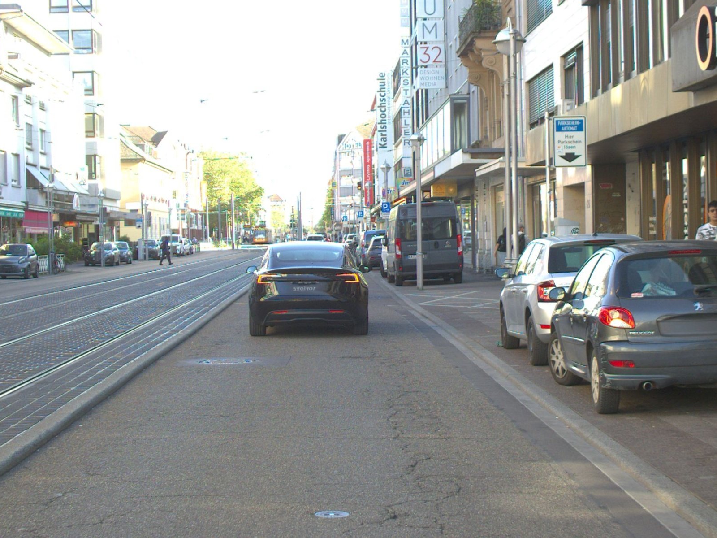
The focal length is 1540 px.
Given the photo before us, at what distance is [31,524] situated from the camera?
8.40 meters

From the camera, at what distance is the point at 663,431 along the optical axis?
11.9m

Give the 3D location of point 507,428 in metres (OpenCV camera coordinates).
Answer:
(1.20, 1.28, 12.45)

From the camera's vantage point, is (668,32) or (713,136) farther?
(668,32)

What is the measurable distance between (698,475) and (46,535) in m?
4.17

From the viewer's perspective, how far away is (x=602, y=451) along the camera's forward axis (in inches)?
439

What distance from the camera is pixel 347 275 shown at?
2250 centimetres

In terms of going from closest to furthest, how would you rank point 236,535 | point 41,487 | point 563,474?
point 236,535
point 41,487
point 563,474

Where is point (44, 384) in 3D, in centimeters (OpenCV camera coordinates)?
(-317, 115, 1545)

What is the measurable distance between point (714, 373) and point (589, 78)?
26.8 m

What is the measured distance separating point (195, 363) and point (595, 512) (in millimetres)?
10406

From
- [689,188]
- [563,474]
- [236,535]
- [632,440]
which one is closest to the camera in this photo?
[236,535]

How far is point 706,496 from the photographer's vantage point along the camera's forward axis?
29.9 feet

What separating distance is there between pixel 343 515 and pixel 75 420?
4.26 m

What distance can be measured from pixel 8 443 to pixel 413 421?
12.0ft

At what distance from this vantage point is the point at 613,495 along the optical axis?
30.7 feet

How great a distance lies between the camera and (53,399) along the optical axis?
13.8m

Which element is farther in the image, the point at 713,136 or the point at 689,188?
the point at 689,188

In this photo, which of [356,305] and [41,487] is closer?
[41,487]

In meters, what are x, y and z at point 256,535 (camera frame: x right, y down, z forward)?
(-0.54, 1.40, 8.11)

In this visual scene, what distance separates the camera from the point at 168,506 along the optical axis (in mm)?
8877

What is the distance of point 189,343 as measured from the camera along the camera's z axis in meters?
21.4

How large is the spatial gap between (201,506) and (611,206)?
26.9 metres
